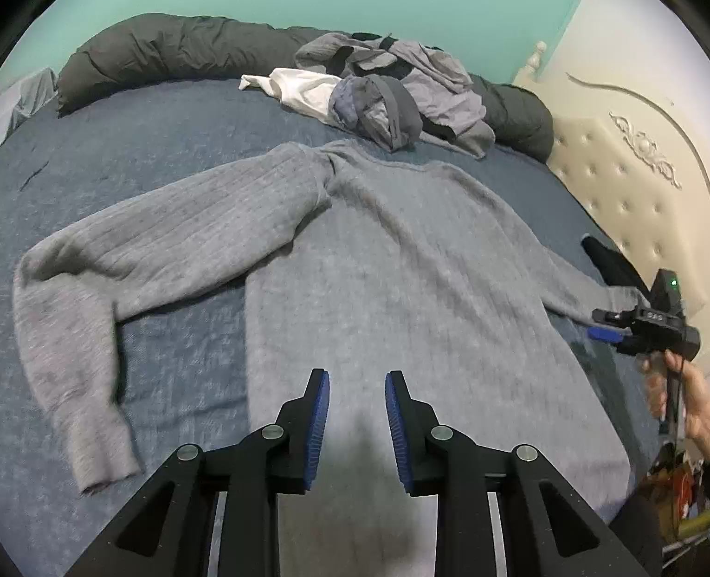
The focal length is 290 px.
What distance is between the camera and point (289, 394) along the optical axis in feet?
0.62

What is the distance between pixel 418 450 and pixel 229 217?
25.1 centimetres

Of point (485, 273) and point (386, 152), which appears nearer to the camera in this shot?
point (485, 273)

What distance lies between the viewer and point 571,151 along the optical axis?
0.80 m

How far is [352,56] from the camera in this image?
0.57 meters

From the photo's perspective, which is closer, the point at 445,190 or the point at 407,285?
the point at 407,285

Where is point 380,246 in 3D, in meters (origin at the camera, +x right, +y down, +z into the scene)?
(0.029, -0.047, 0.317)

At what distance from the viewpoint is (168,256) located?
20.8 cm

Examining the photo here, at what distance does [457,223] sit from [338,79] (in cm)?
39.8

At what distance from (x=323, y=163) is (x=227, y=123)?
0.25 meters

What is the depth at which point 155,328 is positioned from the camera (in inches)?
7.46

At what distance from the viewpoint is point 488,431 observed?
217mm

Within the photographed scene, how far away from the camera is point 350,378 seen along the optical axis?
0.21 meters

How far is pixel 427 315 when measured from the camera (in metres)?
0.28

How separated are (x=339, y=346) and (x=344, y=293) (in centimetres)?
5.3

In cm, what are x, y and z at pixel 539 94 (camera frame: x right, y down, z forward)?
(84.6, -91.0, 87.2)

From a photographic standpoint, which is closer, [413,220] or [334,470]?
[334,470]

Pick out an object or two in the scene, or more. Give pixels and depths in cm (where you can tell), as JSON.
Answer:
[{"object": "cream tufted headboard", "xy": [624, 180]}, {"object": "bed", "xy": [170, 125], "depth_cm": 37.3}]
